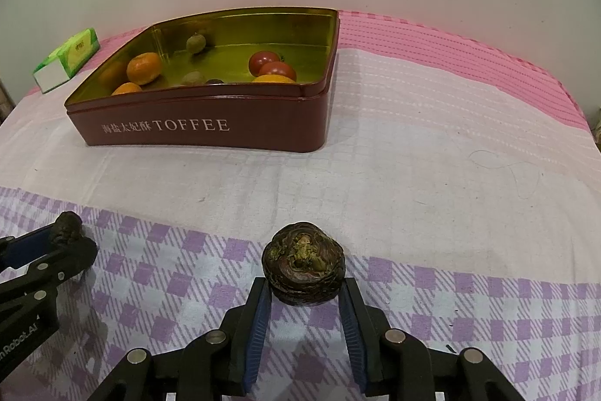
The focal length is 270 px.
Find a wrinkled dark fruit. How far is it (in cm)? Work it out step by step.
Position in the image: (302, 261)
Edges: (270, 242), (337, 293)
Apparent size = √((337 − 270)² + (293 − 242)²) = 84 px
Real size ≈ 3.8 cm
Depth = focal length × real size / apparent size = 270 × 3.8 / 84 = 12.2 cm
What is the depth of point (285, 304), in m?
0.125
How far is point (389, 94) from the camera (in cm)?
21.4
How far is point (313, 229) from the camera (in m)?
0.123
